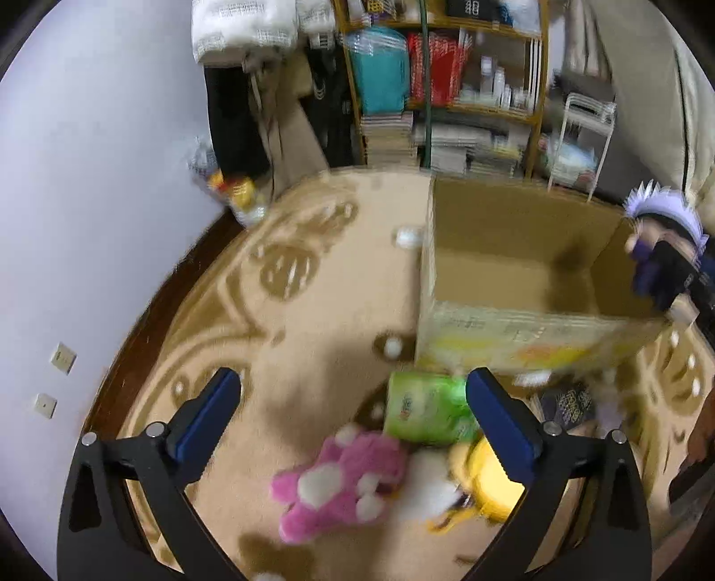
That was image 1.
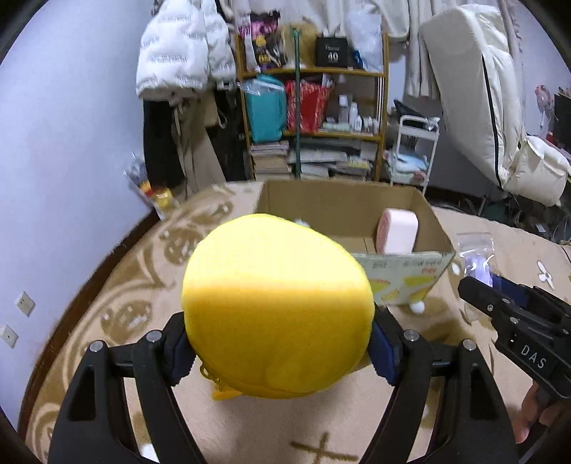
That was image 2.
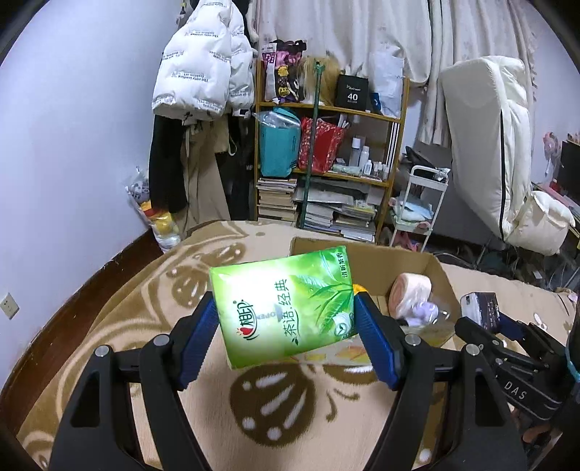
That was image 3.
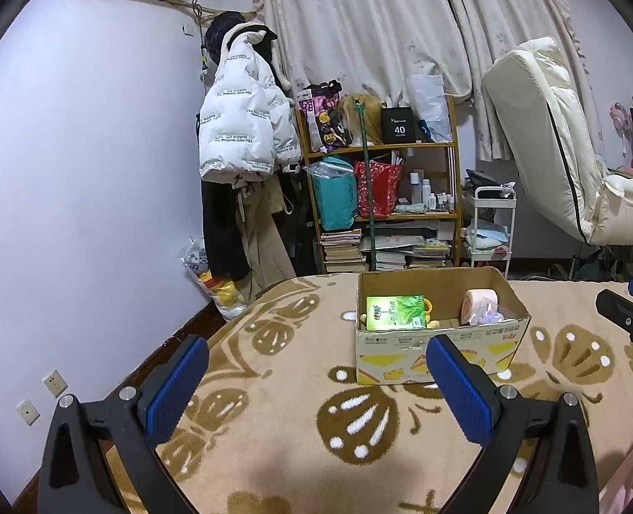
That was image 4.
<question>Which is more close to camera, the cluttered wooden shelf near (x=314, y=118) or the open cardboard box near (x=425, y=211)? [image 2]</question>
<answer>The open cardboard box</answer>
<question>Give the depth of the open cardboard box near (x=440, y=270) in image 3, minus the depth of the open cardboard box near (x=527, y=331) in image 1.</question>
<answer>13.7 cm</answer>
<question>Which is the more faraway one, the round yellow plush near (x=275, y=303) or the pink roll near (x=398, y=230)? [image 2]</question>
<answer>The pink roll</answer>
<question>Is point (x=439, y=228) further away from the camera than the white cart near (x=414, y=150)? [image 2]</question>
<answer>No</answer>
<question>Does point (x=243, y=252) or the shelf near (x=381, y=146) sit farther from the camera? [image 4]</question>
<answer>Point (x=243, y=252)</answer>
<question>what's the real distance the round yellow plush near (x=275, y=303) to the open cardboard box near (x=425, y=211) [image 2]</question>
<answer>29.6 cm</answer>
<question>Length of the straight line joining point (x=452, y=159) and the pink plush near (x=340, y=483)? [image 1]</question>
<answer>108.0 cm</answer>
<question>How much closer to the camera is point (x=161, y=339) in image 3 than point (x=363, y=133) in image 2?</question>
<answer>89.0 cm</answer>
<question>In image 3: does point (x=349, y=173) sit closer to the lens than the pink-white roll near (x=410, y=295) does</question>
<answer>No</answer>
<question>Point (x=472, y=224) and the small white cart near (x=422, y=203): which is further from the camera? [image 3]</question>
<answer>Point (x=472, y=224)</answer>
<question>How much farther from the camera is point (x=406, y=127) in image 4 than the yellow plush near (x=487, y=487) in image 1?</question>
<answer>83.7 cm</answer>
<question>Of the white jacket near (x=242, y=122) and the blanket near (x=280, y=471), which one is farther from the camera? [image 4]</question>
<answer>The white jacket</answer>
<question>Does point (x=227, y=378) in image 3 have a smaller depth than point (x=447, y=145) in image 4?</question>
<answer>Yes</answer>
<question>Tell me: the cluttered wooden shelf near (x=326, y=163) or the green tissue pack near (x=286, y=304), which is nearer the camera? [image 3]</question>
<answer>The green tissue pack</answer>
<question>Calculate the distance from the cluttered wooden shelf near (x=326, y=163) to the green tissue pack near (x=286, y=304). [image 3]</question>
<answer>100.1 cm</answer>
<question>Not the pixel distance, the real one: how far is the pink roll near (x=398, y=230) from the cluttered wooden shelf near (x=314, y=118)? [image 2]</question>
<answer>82.9 cm</answer>
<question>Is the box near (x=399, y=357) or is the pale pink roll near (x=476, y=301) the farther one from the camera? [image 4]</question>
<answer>The pale pink roll</answer>
